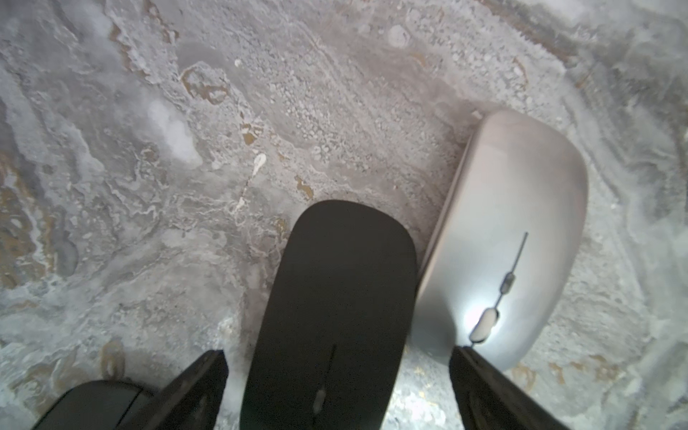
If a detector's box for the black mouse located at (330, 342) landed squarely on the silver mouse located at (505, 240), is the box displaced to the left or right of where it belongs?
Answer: right
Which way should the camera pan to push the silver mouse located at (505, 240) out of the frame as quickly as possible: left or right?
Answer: left
